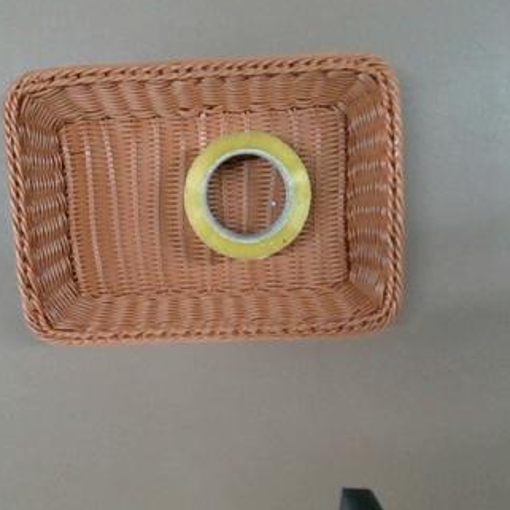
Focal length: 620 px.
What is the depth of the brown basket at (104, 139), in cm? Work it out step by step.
Real span ≈ 34.4 cm
Edges: (13, 207), (402, 193)
Span in the image = √((402 − 13)² + (207 − 193)²) = 389 px
Depth = focal length × real span ÷ span in the image = 620 × 34.4 ÷ 389 = 54.8 cm
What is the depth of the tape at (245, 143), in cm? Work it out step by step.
Real span ≈ 11.2 cm
Edges: (247, 132), (247, 258)
Span in the image = 258 − 132 = 126 px
Depth = focal length × real span ÷ span in the image = 620 × 11.2 ÷ 126 = 55.1 cm
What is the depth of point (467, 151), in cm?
58.9
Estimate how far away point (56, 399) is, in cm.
64.3
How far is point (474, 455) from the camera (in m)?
0.638
